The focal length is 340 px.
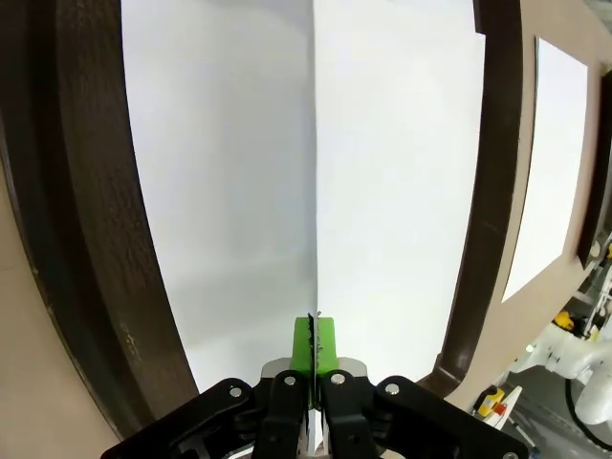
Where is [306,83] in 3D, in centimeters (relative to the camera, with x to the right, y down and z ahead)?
(-0.2, -7.3, 14.4)

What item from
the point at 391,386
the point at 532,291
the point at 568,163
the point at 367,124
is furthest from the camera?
the point at 532,291

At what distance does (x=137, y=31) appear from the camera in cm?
9.9

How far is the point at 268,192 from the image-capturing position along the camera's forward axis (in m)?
0.155

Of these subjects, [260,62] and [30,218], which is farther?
[260,62]

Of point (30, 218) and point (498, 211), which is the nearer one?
point (30, 218)

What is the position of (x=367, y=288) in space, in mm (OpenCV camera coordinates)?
(36, 28, 215)

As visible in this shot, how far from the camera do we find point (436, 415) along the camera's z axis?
3.28 inches

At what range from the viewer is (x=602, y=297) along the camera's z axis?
193.9cm

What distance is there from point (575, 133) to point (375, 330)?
0.397 metres

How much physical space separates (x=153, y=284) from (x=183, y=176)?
0.160ft

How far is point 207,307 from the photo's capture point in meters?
0.158

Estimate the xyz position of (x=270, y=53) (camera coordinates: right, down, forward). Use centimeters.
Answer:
(-1.7, -8.1, 13.0)

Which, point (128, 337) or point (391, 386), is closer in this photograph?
point (391, 386)

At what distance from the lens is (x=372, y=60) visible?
0.515 feet

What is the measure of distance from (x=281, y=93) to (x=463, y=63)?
13.6 centimetres

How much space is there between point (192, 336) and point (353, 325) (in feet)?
0.352

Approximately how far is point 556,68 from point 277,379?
405 millimetres

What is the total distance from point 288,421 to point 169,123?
0.111 meters

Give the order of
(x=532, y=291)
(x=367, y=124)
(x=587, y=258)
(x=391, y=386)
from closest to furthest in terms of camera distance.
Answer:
(x=391, y=386)
(x=367, y=124)
(x=532, y=291)
(x=587, y=258)

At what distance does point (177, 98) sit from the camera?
0.118 metres

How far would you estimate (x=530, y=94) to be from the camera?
257 mm

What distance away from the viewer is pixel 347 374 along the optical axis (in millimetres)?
103
